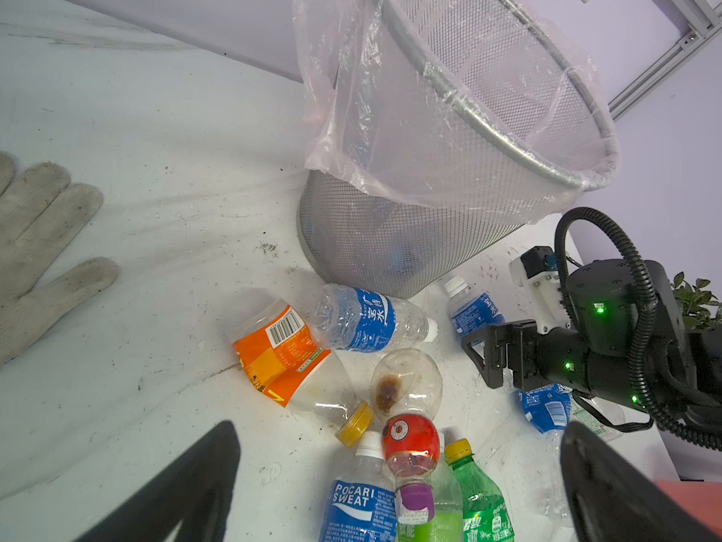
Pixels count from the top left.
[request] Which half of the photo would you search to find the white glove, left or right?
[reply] Left.
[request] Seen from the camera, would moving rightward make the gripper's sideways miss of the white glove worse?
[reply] Yes.
